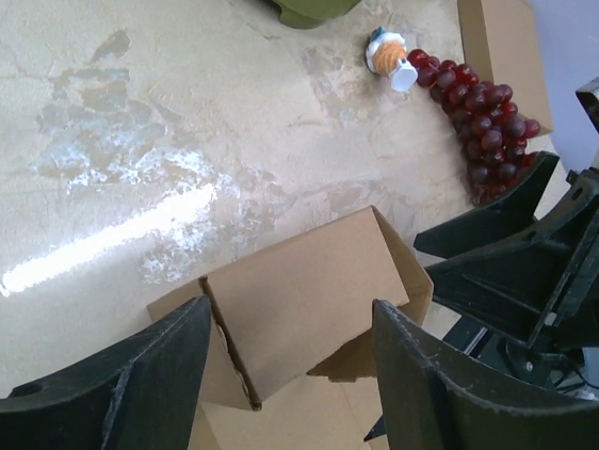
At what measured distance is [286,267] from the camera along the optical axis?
7.57 inches

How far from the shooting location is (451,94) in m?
0.444

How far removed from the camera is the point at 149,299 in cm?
25.5

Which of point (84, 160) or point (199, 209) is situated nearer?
point (84, 160)

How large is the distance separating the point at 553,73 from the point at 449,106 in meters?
0.287

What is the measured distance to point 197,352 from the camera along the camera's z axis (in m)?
0.130

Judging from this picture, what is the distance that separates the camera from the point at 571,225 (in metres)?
0.221

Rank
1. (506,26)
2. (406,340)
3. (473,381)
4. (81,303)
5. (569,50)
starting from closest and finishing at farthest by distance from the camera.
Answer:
1. (473,381)
2. (406,340)
3. (81,303)
4. (506,26)
5. (569,50)

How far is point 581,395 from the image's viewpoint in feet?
1.524

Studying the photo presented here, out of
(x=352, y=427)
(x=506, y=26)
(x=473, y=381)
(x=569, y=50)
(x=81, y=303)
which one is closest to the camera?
(x=473, y=381)

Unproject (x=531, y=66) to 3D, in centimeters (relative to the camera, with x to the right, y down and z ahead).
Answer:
(31.4, -21.4, 55.4)

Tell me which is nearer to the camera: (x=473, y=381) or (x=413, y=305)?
(x=473, y=381)

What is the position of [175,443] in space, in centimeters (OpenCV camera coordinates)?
(-3.3, 5.7, 10.8)

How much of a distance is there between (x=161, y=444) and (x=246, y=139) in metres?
0.252

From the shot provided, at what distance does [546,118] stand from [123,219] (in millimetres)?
544

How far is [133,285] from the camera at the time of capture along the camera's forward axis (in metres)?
0.252

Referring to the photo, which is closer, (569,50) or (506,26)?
(506,26)

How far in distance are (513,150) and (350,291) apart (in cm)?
31.1

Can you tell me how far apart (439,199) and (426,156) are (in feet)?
0.158

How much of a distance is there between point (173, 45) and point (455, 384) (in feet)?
1.004

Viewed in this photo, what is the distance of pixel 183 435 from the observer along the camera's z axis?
0.378 feet

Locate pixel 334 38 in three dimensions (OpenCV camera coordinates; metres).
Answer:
(0.033, -0.178, 0.401)

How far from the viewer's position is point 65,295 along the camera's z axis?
232 millimetres
